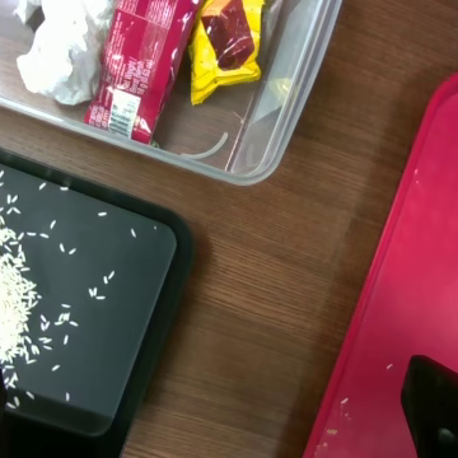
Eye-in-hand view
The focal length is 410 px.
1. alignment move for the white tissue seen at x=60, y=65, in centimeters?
To line the gripper up with the white tissue seen at x=60, y=65, it should move 8.5 cm to the left and 5.3 cm up.
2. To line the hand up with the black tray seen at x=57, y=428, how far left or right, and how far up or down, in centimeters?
To center the black tray on the tool axis, the gripper moves 10.7 cm to the left and 18.4 cm down.
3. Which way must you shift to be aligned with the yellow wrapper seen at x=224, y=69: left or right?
From the hand's current position, the yellow wrapper seen at x=224, y=69 is to the right.
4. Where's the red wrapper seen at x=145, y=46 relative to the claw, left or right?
Horizontally, the red wrapper seen at x=145, y=46 is offset from the gripper to the left.
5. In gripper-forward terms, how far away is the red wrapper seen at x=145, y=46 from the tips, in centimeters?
The fingertips would draw level with the red wrapper seen at x=145, y=46 after a forward move of 20.5 cm.
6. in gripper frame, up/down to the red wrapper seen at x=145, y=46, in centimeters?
In the tool frame, the up-or-down offset from the tool line to the red wrapper seen at x=145, y=46 is 6.2 cm up.
